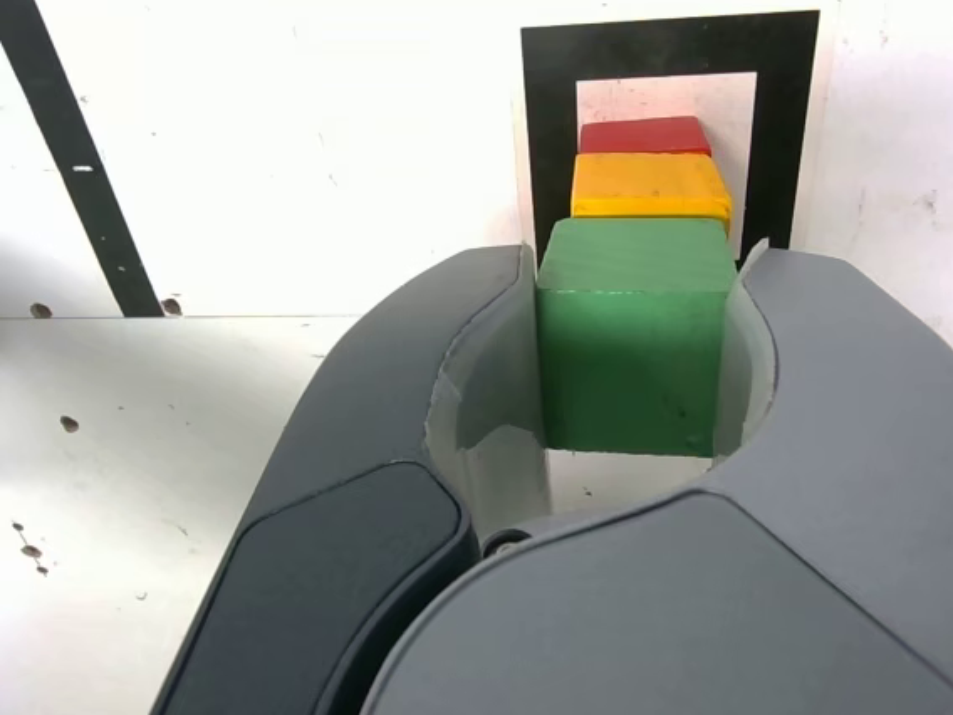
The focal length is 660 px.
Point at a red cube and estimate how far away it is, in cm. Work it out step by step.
Pixel: (673, 135)
Endpoints: (581, 134), (703, 135)
Size in the image = sqrt((703 - 581)**2 + (135 - 134)**2) = 122 px
Physical size ~ 4.0 cm
Depth = focal length * physical size / size in the image = 660 * 4.0 / 122 = 21.6 cm
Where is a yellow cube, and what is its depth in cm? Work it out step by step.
Pixel: (616, 185)
Endpoints: (574, 181), (728, 193)
Size in the image = sqrt((728 - 574)**2 + (193 - 181)**2) = 154 px
Physical size ~ 3.9 cm
Depth = focal length * physical size / size in the image = 660 * 3.9 / 154 = 16.7 cm
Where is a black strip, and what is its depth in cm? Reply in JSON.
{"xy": [79, 148], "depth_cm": 25.5}
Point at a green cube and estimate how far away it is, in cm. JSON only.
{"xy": [631, 291], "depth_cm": 11.6}
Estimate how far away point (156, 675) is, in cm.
44.2
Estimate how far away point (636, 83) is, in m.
0.225
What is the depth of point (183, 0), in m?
0.224
